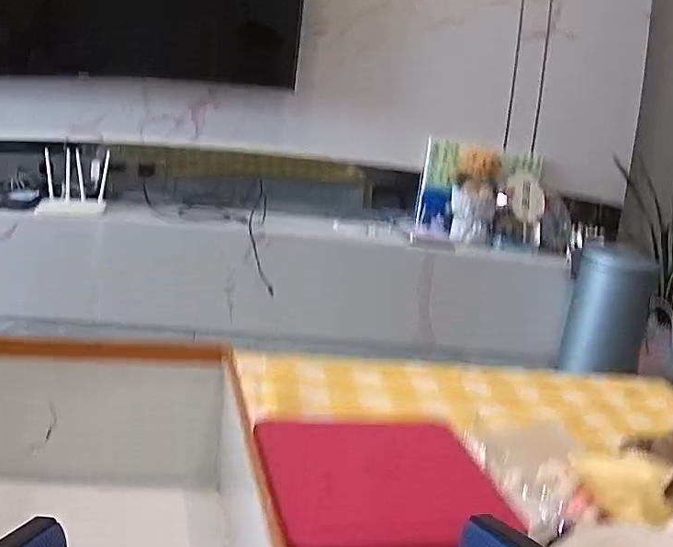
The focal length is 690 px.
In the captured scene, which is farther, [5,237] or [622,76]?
[622,76]

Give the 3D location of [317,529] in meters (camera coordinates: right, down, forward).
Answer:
(-0.007, 0.105, 0.272)

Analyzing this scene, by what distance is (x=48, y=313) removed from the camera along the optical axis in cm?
179.4

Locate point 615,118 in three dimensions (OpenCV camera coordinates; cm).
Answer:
(94.0, -53.8, 214.6)

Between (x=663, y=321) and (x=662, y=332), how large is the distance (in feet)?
0.256

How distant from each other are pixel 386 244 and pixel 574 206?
0.753m

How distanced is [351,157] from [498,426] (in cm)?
149.9

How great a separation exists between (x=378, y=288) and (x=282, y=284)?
267 millimetres

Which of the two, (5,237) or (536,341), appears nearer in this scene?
(5,237)

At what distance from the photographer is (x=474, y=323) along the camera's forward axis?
1984 millimetres

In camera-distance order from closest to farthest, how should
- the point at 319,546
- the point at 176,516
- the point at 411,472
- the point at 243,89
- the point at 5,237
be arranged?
the point at 319,546
the point at 411,472
the point at 176,516
the point at 5,237
the point at 243,89

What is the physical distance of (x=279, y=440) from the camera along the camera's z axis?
0.339 m

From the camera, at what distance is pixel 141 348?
442 millimetres

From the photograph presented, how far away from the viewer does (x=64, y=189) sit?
189.0 centimetres

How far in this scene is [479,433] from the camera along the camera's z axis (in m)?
0.605

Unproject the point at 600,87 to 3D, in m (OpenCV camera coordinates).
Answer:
(0.874, -0.627, 2.108)

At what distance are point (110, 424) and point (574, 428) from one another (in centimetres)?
46.6

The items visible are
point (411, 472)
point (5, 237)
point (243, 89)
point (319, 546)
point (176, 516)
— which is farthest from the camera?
point (243, 89)

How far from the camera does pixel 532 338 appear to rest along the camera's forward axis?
2026 mm

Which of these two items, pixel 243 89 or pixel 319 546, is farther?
pixel 243 89

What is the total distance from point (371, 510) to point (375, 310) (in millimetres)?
1638

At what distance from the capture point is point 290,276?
186.5 centimetres

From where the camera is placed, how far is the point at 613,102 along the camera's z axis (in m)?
2.129
